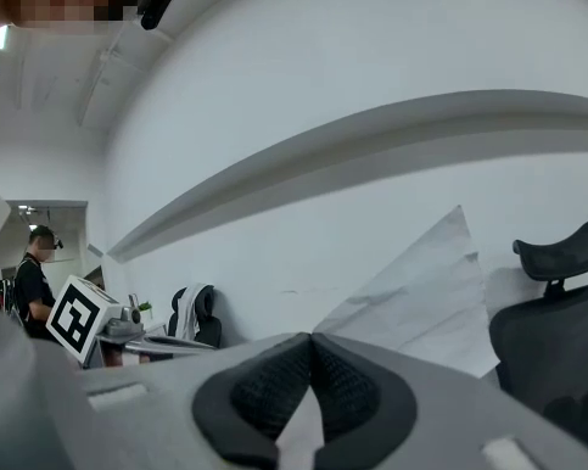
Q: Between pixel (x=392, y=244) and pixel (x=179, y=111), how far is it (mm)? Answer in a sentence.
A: My estimate is 1274 millimetres.
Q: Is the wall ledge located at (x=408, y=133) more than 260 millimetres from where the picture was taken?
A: yes
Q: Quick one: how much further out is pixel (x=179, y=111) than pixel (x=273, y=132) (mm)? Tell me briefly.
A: About 296 millimetres further away.
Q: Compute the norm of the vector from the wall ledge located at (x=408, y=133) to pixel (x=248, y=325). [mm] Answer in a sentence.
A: It's about 1088 millimetres.
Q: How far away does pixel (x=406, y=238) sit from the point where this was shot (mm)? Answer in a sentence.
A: Its depth is about 554 millimetres.
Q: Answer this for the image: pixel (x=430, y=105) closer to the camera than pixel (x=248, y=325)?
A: yes
